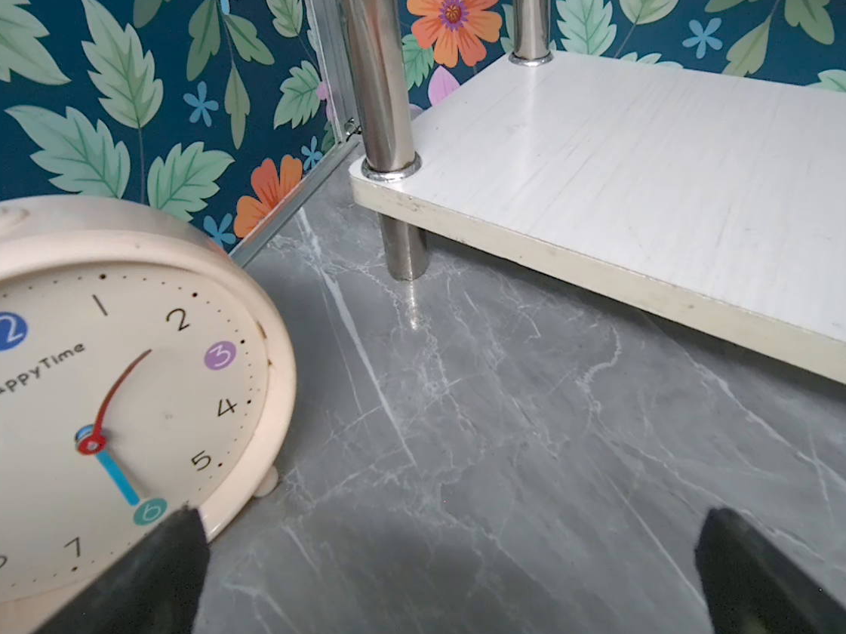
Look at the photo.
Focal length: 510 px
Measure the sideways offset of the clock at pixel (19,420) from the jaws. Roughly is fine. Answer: left 0.12 m
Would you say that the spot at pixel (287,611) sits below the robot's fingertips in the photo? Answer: yes
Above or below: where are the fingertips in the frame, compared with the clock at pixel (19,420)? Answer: below
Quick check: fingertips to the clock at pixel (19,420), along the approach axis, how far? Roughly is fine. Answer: roughly 0.04 m
